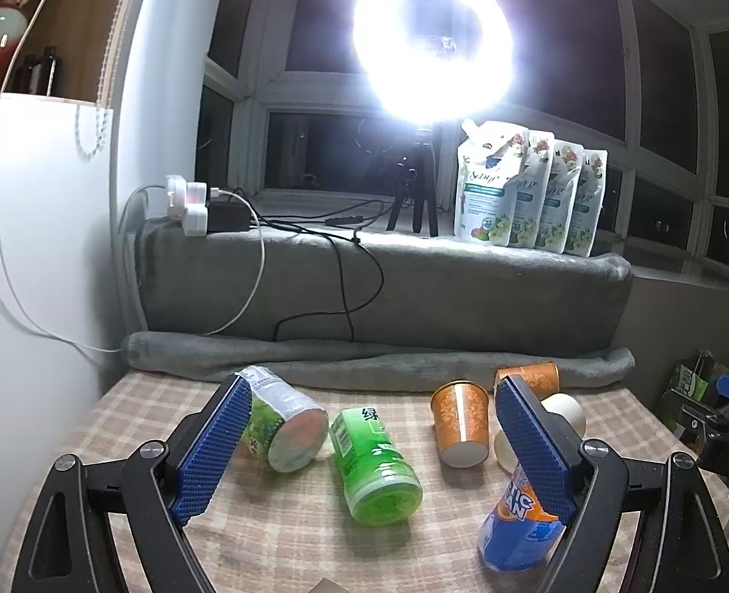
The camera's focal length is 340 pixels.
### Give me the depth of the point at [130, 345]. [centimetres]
42 centimetres

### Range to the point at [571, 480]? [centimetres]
6 centimetres

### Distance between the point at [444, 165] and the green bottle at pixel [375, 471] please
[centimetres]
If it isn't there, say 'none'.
102 centimetres

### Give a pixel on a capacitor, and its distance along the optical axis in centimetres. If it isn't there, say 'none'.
none

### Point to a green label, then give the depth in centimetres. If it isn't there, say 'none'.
[280, 429], 28 centimetres

